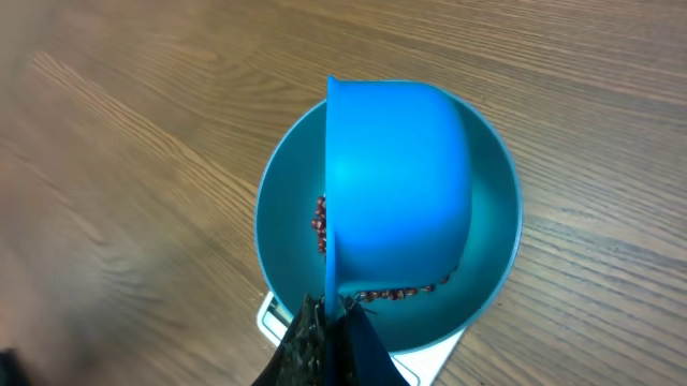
> If you measured the scoop with a tape, what would you get along its longest side? Report lengths in centimeters.
7.2 centimetres
> Hey, which is nearer the camera, the scoop or the scale?
The scoop
> Find the distance between the round blue bowl at <415, 321> and the camera. Report lengths in centimeters.
22.8 centimetres
